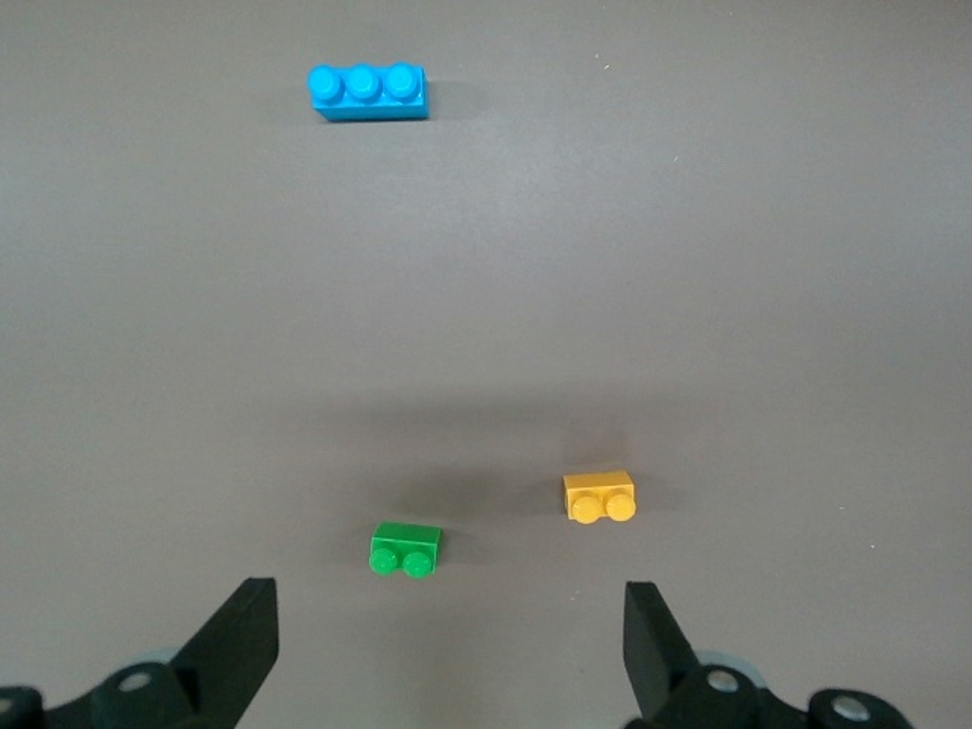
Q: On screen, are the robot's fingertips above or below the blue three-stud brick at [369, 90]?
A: below
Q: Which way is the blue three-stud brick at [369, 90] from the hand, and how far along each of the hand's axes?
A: left 8.9 cm / up 26.3 cm / forward 33.8 cm
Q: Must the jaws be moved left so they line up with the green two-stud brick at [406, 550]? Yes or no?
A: yes
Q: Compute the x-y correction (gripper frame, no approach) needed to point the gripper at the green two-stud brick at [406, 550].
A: left 7.0 cm / down 14.1 cm
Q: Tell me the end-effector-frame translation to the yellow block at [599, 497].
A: right 11.0 cm / down 8.7 cm / forward 37.3 cm
